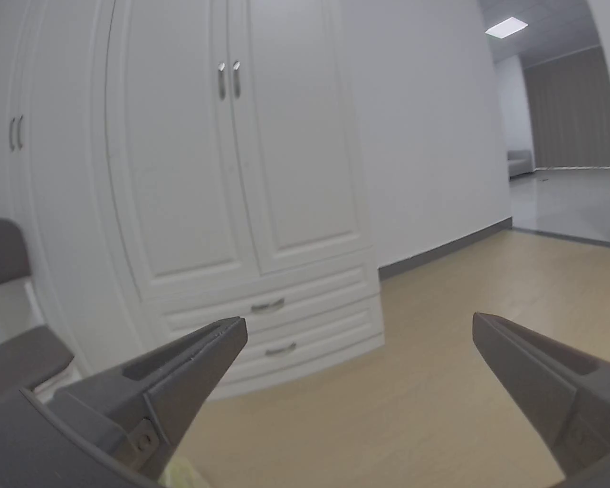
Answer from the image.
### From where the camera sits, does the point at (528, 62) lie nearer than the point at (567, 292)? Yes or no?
no

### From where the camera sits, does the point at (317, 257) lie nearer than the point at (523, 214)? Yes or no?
yes

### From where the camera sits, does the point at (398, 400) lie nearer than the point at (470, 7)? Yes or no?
yes

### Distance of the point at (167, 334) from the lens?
about 78 centimeters

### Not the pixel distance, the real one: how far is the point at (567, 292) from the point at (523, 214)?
about 161 centimeters

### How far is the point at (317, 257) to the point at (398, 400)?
about 55 centimeters

